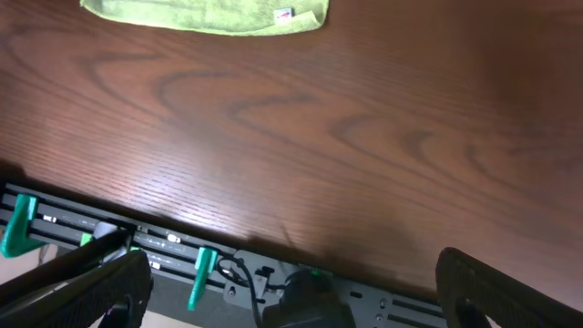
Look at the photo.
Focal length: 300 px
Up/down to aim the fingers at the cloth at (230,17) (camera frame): up
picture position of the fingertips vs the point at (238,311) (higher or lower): higher
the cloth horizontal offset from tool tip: left 7.6 cm
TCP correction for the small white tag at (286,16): left 0.5 cm / up 8.4 cm
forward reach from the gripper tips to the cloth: 33.6 cm
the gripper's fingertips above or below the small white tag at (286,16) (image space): below
